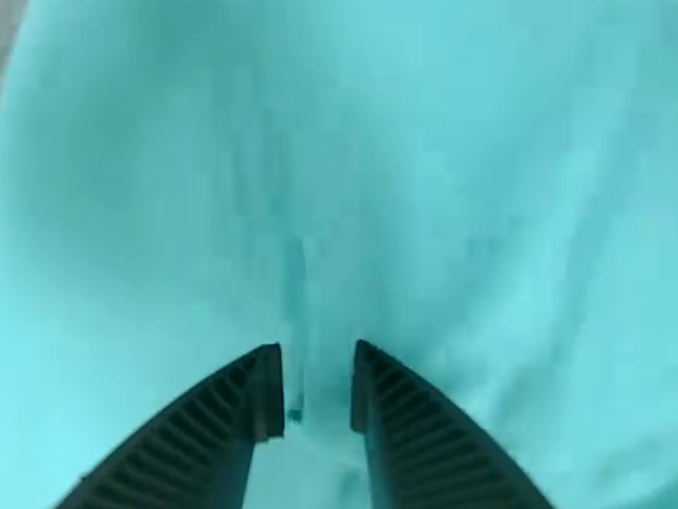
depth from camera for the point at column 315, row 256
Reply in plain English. Along the camera's viewing axis, the point at column 315, row 256 is 0.14 m out.
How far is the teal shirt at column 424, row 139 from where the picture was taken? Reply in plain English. Along the camera's viewing axis, the teal shirt at column 424, row 139 is 0.14 m out.
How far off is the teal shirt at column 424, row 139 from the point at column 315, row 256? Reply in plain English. The straight-line distance between the point at column 315, row 256 and the teal shirt at column 424, row 139 is 0.04 m.
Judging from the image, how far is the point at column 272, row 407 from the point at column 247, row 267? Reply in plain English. In the real scene, the point at column 272, row 407 and the point at column 247, row 267 are separated by 0.04 m, point to point.
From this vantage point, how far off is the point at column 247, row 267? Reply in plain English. The point at column 247, row 267 has a depth from the camera of 0.14 m.
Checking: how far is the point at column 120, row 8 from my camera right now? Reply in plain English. The range from the camera to the point at column 120, row 8 is 0.13 m.
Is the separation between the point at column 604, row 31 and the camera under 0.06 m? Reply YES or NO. NO
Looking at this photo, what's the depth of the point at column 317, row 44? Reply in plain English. The point at column 317, row 44 has a depth from the camera of 0.13 m.
